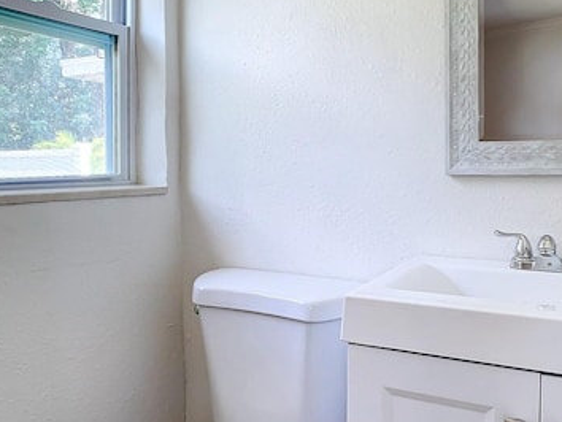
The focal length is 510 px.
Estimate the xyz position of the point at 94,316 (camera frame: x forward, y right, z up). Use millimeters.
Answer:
(1387, -469, -261)

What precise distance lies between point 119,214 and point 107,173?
0.64 ft

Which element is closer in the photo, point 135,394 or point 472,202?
point 472,202

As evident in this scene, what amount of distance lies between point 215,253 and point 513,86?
0.97m

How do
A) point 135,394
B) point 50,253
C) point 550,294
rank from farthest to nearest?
point 135,394 → point 50,253 → point 550,294

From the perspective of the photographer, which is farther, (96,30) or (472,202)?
(96,30)

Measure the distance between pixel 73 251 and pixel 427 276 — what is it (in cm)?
85

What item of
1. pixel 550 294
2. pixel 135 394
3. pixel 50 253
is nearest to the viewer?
pixel 550 294

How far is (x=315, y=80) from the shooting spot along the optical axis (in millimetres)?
1388

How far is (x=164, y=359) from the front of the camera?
1.62 m

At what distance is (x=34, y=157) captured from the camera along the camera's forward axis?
1342 mm

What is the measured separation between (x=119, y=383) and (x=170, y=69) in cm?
90

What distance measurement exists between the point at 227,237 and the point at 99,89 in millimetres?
574

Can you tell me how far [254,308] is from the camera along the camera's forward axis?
1286 millimetres

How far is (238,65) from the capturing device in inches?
59.3

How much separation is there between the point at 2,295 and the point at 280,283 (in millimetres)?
619

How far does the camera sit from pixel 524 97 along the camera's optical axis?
3.72ft

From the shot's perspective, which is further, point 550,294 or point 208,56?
point 208,56

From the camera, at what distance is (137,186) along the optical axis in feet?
5.04

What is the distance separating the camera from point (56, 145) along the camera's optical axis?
4.58 feet

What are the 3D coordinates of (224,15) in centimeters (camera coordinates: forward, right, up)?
(152, -17, 59)

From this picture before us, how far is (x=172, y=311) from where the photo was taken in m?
1.64

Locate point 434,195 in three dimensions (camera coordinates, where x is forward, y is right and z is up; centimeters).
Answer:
(126, 38, 4)
